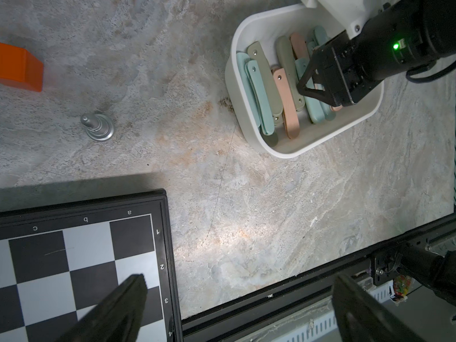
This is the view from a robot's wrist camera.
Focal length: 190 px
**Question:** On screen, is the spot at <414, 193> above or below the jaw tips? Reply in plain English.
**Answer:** The spot at <414, 193> appears above the jaw tips in the image.

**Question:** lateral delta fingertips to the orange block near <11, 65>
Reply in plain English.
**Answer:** Approximately 20.3 cm left.

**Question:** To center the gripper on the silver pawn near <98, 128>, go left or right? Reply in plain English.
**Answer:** I'd say left.

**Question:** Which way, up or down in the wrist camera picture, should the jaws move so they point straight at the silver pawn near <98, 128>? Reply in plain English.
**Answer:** Up, in the camera frame.

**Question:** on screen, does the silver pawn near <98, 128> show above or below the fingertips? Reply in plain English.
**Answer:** In the photo, the silver pawn near <98, 128> is above the fingertips.

